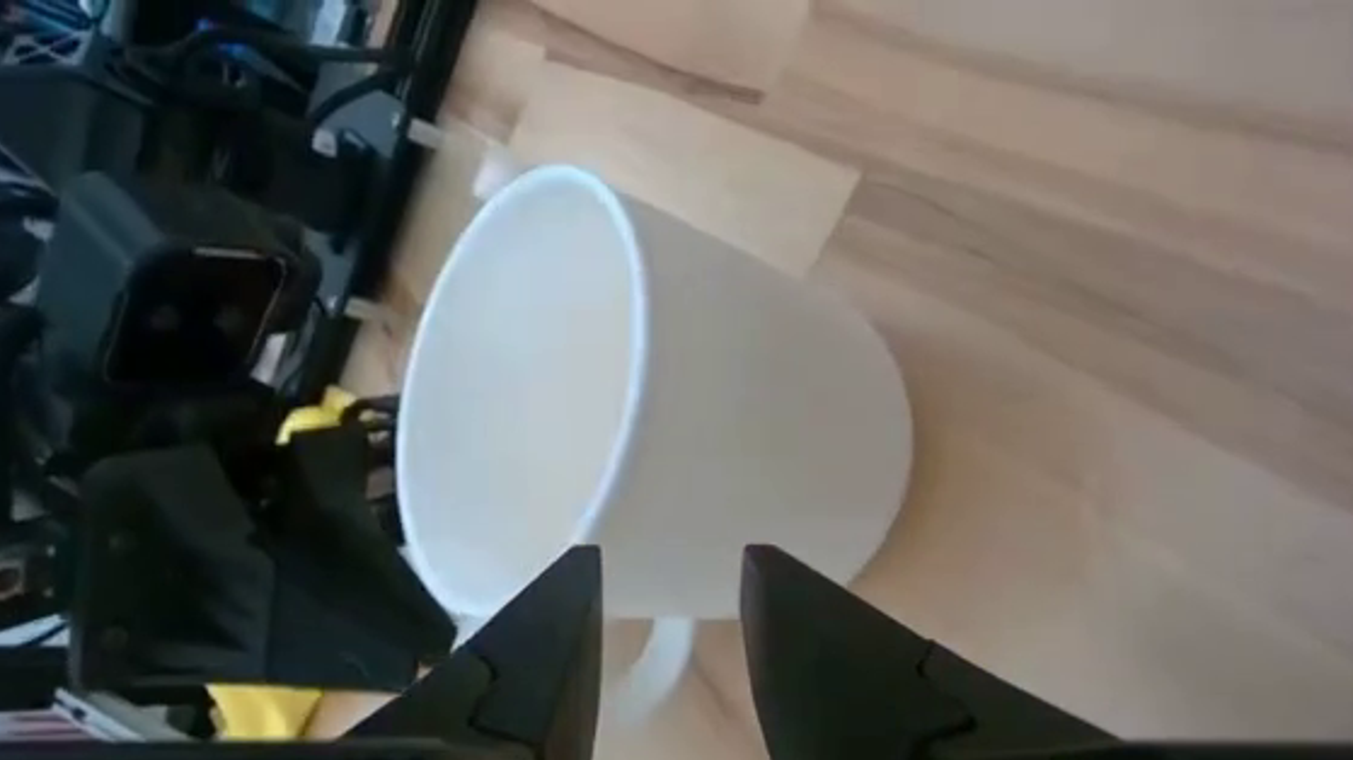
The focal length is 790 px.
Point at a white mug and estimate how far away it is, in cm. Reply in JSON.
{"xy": [654, 410], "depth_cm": 12.4}
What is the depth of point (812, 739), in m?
0.081
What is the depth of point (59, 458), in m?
0.180
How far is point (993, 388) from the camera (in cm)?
16.8
